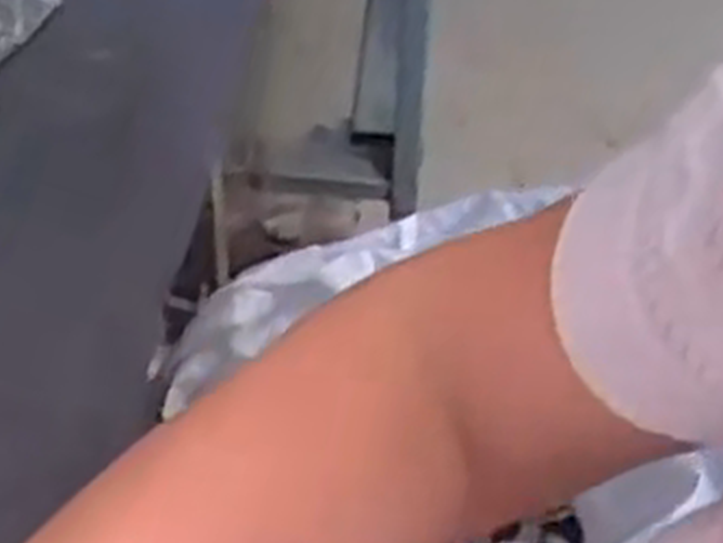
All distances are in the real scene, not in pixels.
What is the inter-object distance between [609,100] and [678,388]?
4.682ft

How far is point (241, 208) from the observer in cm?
118.2

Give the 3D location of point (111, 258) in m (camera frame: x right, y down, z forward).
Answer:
(-0.099, -0.005, 0.580)

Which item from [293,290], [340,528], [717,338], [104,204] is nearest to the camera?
[717,338]

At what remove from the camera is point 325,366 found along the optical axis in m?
0.38

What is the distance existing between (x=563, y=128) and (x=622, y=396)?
55.62 inches

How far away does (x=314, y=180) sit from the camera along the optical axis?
1067 mm

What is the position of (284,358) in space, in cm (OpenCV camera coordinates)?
(-2.1, 2.3, 39.6)

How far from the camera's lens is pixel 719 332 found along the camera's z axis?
32.6 centimetres

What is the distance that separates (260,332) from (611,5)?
101.3 centimetres

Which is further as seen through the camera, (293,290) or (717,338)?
(293,290)

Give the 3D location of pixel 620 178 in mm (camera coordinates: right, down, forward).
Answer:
(60, -22, 354)

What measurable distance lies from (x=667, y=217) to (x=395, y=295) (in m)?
0.09

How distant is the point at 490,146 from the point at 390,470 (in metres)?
1.38

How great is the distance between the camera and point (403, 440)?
37.4 cm

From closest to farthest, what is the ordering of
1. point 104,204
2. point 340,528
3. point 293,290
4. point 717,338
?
point 717,338
point 340,528
point 104,204
point 293,290

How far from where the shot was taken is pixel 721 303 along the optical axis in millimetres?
322

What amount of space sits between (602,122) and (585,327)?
144.6cm

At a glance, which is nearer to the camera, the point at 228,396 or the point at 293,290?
the point at 228,396

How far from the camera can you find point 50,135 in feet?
1.92

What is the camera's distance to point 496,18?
160.5 centimetres

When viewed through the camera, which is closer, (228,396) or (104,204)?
(228,396)

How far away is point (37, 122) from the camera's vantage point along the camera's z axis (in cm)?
58.3
